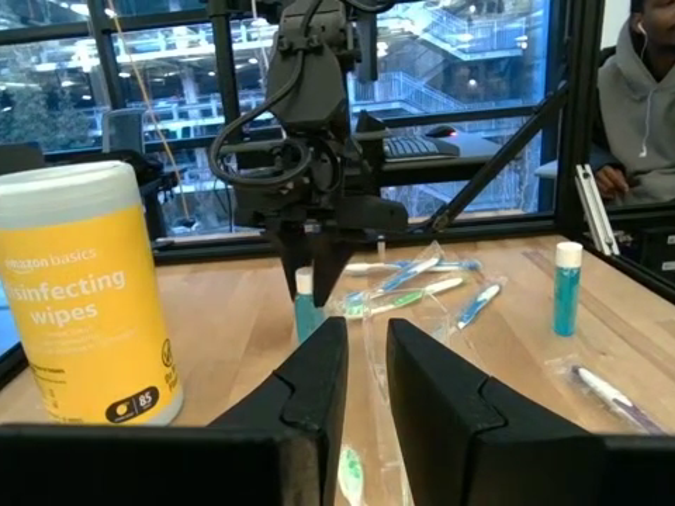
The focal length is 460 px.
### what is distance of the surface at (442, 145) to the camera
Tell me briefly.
The surface at (442, 145) sits about 1289 mm away.

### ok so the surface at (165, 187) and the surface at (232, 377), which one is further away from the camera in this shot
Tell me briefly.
The surface at (165, 187) is further away.

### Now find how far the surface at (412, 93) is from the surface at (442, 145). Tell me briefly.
Just about 2313 mm.

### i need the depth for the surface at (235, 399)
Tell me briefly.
The camera is 404 mm from the surface at (235, 399).

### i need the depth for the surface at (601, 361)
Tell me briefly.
It's about 417 mm away.

